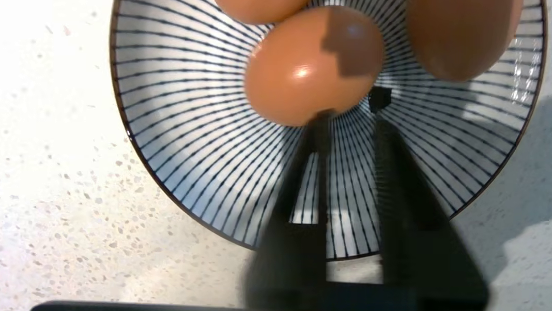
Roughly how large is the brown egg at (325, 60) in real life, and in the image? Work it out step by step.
Physical size ≈ 5.3 cm
Edges: (244, 87), (383, 42)
Size in the image = √((383 - 244)² + (87 - 42)²) = 146 px
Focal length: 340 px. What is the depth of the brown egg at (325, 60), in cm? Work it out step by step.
Distance from the camera = focal length × physical size / size in the image = 340 × 5.3 / 146 = 12.3 cm
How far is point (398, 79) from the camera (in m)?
0.168
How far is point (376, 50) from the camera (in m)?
0.121
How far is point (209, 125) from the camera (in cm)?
16.4
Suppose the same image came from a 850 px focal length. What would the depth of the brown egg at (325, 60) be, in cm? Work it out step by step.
Distance from the camera = focal length × physical size / size in the image = 850 × 5.3 / 146 = 30.9 cm
